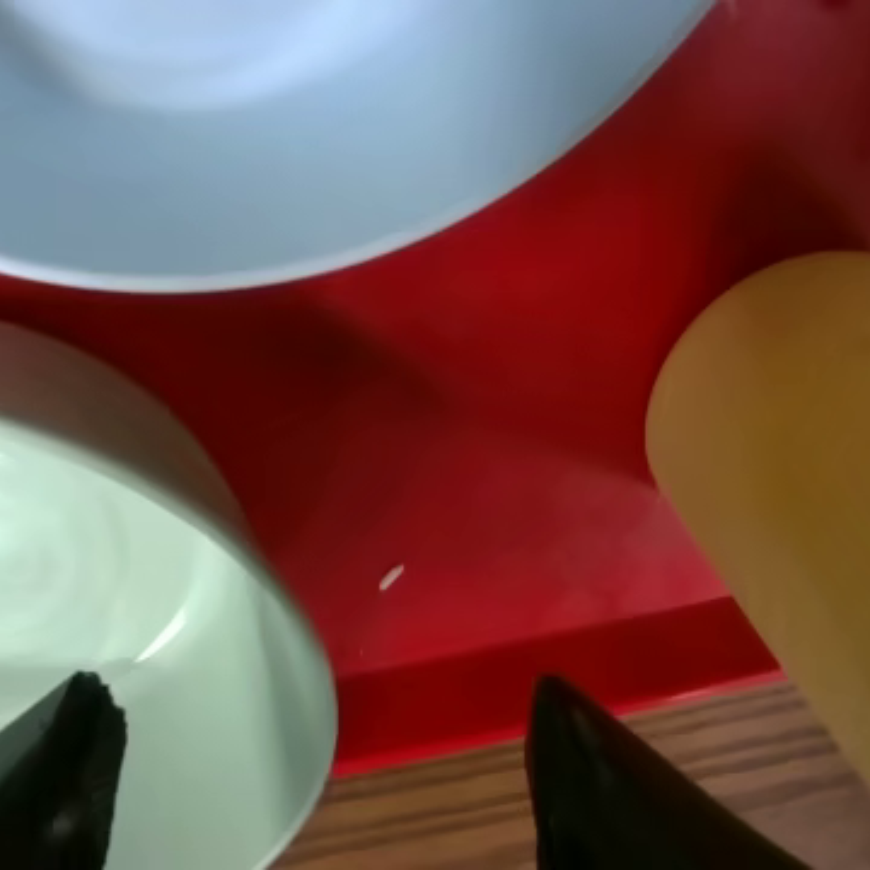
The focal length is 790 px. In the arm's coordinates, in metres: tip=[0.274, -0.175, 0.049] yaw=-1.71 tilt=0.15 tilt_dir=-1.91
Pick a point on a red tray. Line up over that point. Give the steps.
Red tray: pixel (407, 395)
Spot straight below the gripper: (276, 477)
Gap right in the picture ≈ 0.024 m
Gap up in the picture ≈ 0.015 m
Picture right, in the arm's axes = (cos(yaw), sin(yaw)) = (cos(-1.71), sin(-1.71)) = (-0.139, -0.990)
Picture up, in the arm's axes = (-sin(yaw), cos(yaw)) = (0.990, -0.139)
Move = gap right × picture right + gap up × picture up = 0.024 × (-0.139, -0.990) + 0.015 × (0.990, -0.139) = (0.012, -0.026) m
New position = tip + move = (0.274, -0.175) + (0.012, -0.026) = (0.286, -0.201) m
Length of the move = √(0.012² + (-0.026)²) = 0.029 m
Lined up already (within 0.02 m)? 0.029 ≥ 0.02, so no
